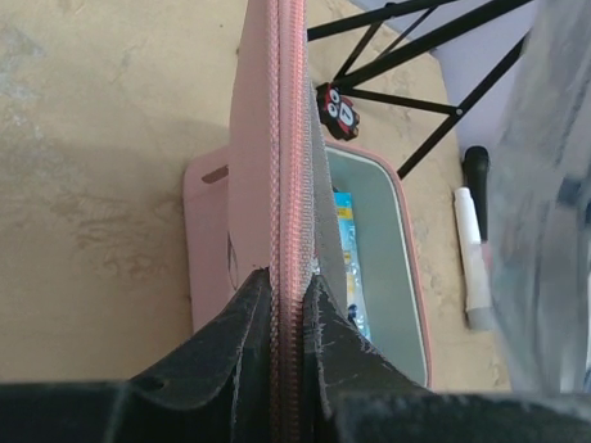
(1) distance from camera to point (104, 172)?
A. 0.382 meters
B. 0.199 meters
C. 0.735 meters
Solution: A. 0.382 meters
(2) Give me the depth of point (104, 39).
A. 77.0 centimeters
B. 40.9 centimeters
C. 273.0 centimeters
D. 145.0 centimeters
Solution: B. 40.9 centimeters
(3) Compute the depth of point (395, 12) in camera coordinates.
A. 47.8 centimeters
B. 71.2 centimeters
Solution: A. 47.8 centimeters
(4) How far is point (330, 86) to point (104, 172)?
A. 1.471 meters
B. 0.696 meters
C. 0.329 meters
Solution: C. 0.329 meters
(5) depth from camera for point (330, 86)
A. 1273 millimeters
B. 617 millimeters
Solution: B. 617 millimeters
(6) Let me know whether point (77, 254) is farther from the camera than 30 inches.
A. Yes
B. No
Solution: B. No
